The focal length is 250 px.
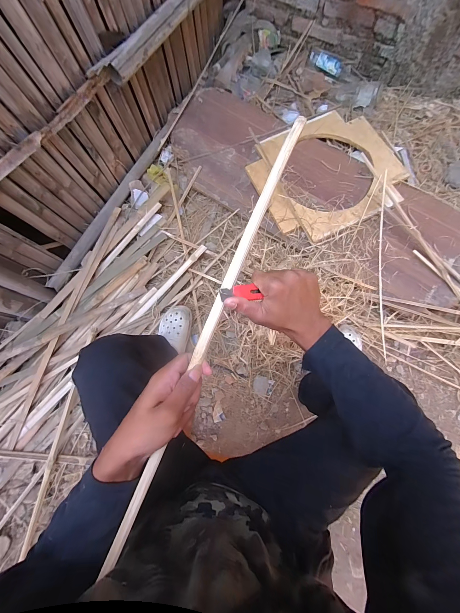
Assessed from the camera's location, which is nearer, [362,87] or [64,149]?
[64,149]

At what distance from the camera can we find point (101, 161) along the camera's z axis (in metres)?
0.834

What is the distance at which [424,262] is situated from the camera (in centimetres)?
78.5

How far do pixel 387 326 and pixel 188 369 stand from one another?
711mm

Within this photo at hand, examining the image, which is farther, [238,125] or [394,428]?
[238,125]

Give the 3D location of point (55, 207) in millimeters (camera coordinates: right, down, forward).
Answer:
(-539, -307, 780)

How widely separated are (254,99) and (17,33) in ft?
2.591

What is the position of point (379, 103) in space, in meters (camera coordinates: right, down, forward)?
(0.588, -0.795, 0.989)

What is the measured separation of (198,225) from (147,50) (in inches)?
20.08

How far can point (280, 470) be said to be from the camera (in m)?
0.465

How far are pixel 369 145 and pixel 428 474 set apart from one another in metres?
1.017

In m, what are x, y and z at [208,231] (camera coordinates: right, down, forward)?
(-0.077, -0.274, 0.915)

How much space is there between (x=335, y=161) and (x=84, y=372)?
1.013 meters

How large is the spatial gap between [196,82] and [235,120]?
0.821 feet

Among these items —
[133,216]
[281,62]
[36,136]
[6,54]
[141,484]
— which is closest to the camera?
[141,484]

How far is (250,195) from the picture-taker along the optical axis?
2.940ft

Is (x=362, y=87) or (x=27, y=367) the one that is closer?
(x=27, y=367)

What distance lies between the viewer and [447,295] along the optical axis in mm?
766

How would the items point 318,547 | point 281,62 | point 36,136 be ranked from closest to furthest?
point 318,547, point 36,136, point 281,62

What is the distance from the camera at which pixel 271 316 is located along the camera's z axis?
0.325m

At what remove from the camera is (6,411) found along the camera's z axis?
2.490 feet

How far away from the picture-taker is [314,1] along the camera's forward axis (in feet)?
3.052

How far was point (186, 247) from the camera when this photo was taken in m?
0.892
